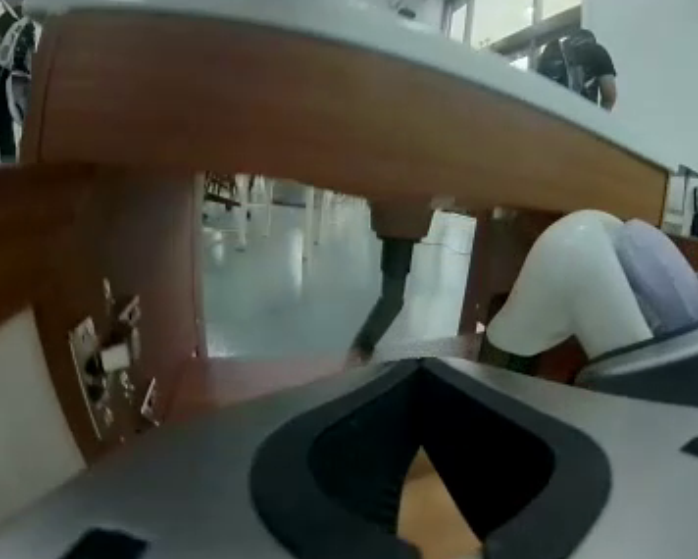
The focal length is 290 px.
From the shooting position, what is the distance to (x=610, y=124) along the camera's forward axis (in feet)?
0.592

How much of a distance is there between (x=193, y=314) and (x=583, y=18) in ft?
11.710

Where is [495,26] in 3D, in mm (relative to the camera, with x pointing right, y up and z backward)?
(1998, 3656, -2960)

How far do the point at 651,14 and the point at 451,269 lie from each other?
8.781ft

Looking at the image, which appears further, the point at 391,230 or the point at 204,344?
the point at 204,344

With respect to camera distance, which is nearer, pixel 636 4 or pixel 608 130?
pixel 608 130

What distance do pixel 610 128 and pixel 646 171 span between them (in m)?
0.104

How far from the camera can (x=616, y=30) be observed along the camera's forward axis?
4.190 feet

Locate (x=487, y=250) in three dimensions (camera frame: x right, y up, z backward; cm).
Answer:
(29.8, 5.8, -59.6)

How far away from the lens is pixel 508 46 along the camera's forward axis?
2.722 metres

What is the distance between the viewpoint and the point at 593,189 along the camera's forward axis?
0.207 metres

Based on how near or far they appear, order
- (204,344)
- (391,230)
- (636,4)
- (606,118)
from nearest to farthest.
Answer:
(606,118) < (391,230) < (204,344) < (636,4)

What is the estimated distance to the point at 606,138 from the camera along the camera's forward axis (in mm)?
184

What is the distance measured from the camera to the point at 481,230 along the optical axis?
0.607m

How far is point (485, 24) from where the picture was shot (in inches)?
123.57

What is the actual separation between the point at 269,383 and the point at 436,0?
22.388 feet

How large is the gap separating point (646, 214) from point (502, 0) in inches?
194.63

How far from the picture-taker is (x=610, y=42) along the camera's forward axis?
1369 millimetres

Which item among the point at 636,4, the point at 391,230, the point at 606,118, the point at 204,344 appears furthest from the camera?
the point at 636,4

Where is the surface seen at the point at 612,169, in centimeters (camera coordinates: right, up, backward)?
(25.4, 9.9, -20.2)

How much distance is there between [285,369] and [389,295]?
17.8 centimetres

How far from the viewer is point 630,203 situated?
0.744 feet

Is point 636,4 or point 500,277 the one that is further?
point 636,4
